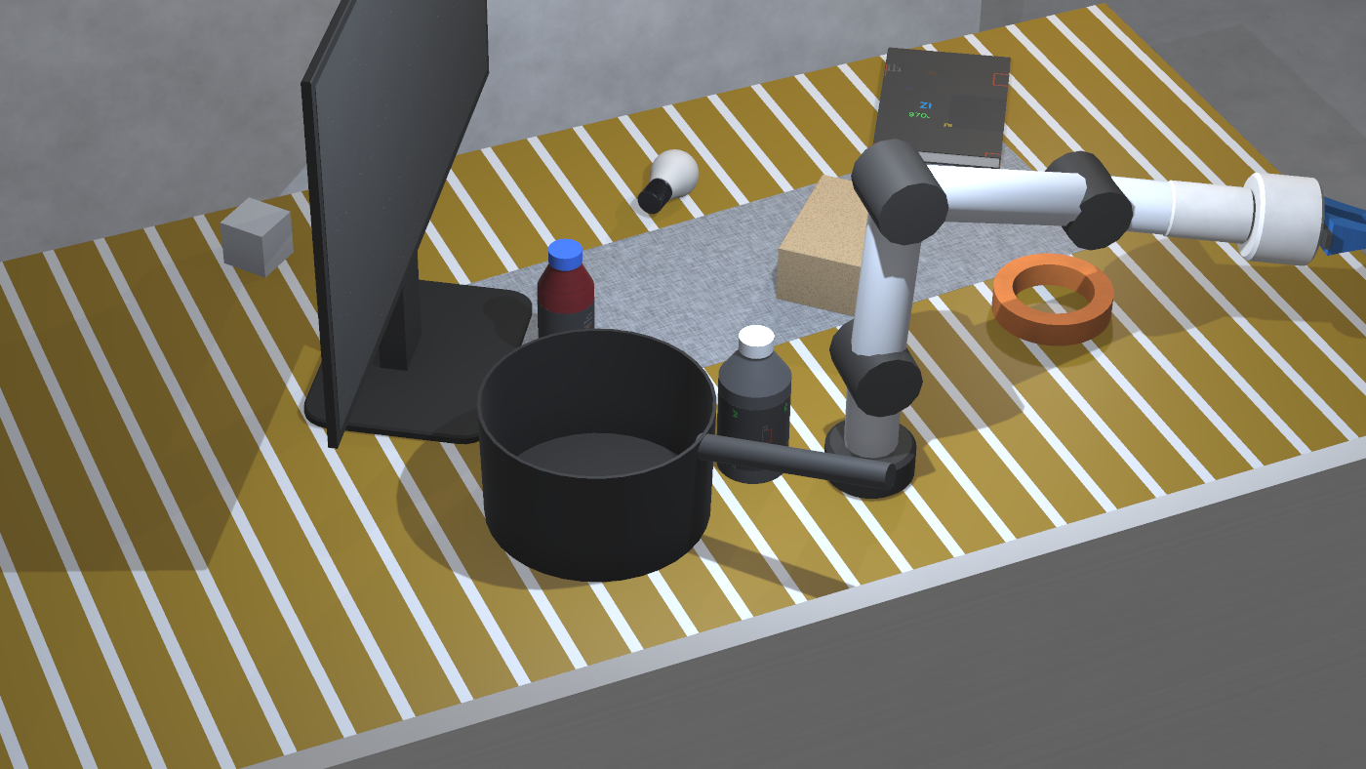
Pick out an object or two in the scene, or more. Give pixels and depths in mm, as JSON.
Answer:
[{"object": "bulb", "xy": [668, 180], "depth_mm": 3004}]

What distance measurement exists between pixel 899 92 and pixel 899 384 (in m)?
0.619

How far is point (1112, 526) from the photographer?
2.071 metres

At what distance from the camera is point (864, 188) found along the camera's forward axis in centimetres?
253.4

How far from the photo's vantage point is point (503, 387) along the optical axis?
266.9cm

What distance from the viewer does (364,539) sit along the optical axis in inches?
104.14

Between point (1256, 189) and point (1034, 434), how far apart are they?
0.287 meters

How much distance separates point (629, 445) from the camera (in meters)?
2.740

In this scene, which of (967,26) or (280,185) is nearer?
(280,185)

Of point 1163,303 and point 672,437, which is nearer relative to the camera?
point 672,437

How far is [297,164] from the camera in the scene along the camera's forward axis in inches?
132.50

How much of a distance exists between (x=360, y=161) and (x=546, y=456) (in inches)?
14.17

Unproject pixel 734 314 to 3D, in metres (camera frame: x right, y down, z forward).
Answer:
(0.047, -0.064, 2.896)

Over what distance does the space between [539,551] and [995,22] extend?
2125 mm

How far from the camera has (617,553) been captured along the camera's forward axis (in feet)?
8.492

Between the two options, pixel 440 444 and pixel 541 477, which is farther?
pixel 440 444

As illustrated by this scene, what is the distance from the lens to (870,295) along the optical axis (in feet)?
8.473

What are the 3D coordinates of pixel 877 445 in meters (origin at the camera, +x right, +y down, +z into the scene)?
(0.166, 0.052, 2.674)
